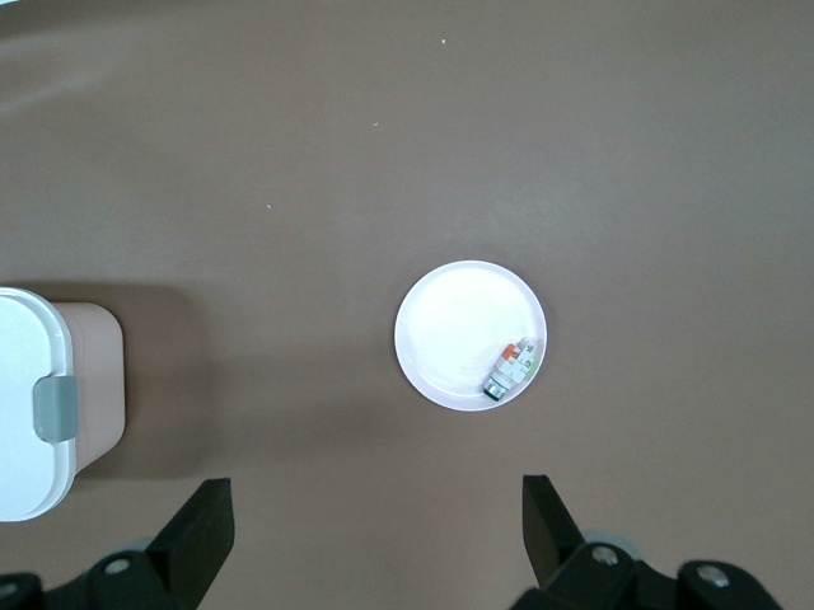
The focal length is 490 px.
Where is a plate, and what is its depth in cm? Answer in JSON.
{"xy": [471, 308], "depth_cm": 61.3}
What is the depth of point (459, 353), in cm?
61.7
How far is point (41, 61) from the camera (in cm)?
61.7
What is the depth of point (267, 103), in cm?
60.9
